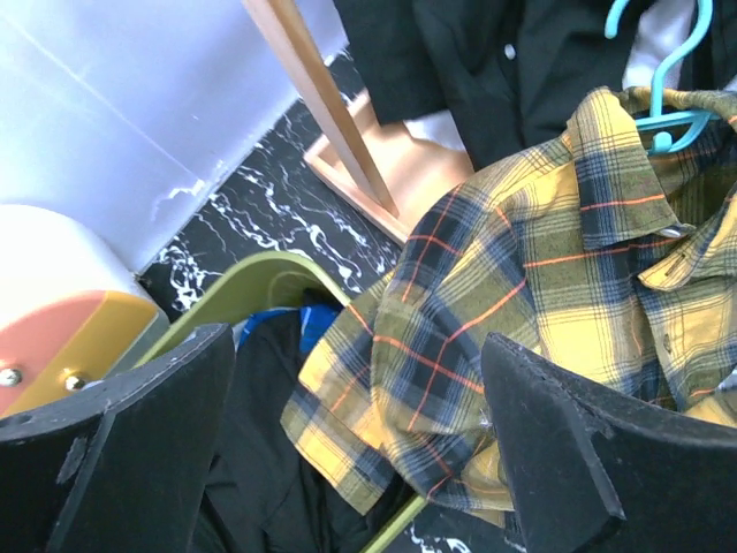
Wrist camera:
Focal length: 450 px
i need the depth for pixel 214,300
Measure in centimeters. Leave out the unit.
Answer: 45.4
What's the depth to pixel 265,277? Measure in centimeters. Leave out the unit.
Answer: 47.2
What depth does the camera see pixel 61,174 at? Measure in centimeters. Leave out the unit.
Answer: 54.0
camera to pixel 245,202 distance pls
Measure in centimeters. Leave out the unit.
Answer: 66.9
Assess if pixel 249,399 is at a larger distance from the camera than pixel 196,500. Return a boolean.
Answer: true
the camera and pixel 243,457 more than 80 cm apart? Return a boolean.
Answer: false
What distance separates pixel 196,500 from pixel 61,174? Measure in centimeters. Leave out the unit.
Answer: 56.0
